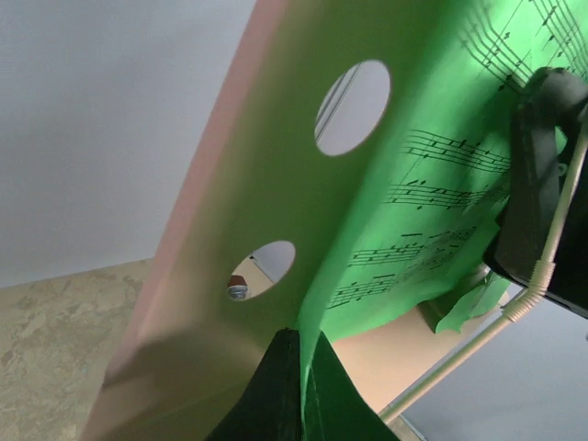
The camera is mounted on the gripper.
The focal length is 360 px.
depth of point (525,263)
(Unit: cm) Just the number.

13.4

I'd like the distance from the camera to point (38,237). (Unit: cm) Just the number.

55.2

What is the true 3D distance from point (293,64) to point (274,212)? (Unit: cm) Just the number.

3.8

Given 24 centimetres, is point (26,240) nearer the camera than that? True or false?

False

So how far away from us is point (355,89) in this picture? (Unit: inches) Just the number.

32.7

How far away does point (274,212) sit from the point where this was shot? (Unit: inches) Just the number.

3.9

